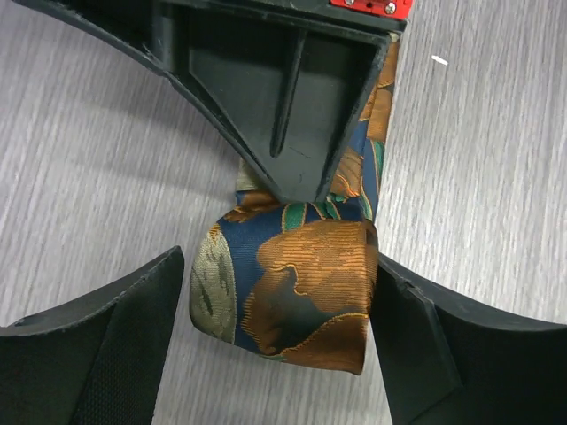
1. Could you figure out which of the point at (531, 107) and the point at (147, 346) is farther away?
the point at (531, 107)
2. What is the distance between the camera and the point at (490, 194)?
around 172 mm
3. Need depth of the point at (45, 156) from the camera.
around 161 mm
4. Tell which is farther away: the point at (42, 231) or the point at (272, 186).
the point at (42, 231)
5. Guess how far the point at (158, 357) is from the lens.
around 119 mm
